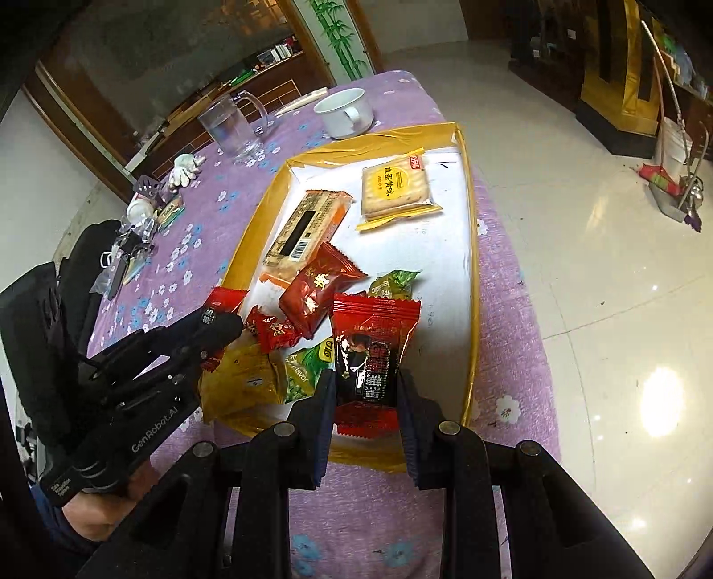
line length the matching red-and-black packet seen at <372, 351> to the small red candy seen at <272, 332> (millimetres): 128
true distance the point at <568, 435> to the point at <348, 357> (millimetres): 969
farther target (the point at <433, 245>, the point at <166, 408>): point at <433, 245>
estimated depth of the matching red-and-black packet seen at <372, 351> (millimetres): 117
